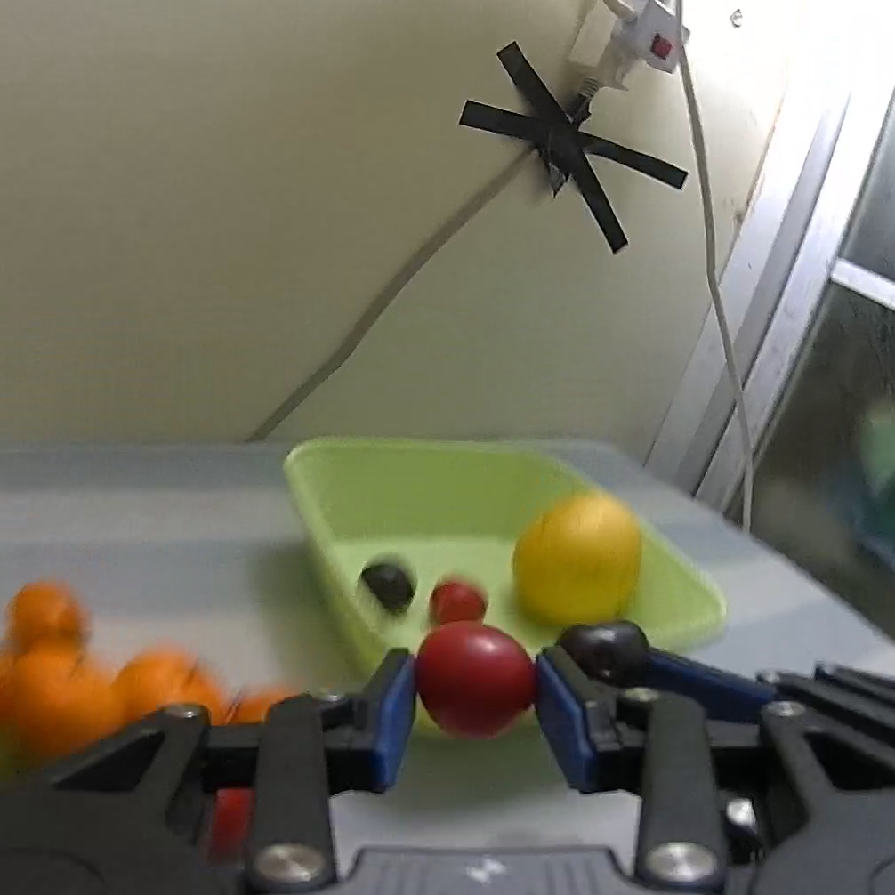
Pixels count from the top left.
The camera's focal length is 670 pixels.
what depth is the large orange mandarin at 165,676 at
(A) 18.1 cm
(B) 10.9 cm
(A)

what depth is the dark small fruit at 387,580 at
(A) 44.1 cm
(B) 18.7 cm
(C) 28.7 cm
(C)

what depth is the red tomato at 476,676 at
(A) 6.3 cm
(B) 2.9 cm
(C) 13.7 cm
(C)

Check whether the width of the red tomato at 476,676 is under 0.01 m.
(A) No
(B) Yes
(A)

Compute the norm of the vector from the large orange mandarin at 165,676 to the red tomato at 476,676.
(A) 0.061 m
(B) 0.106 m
(B)

